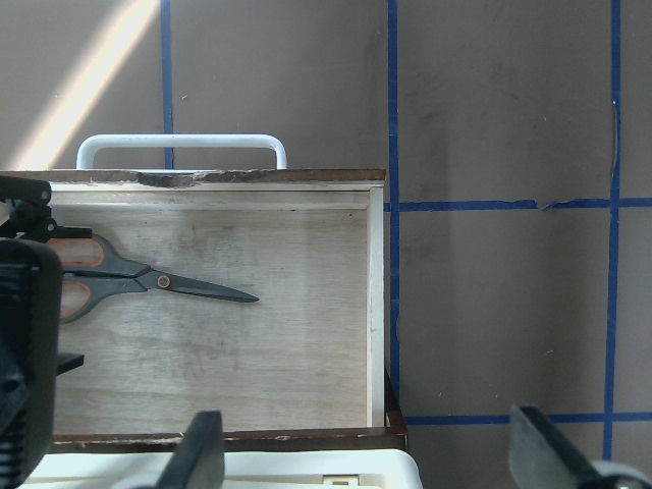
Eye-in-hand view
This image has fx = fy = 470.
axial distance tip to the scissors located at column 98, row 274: 23.5 centimetres
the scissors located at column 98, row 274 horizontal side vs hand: left
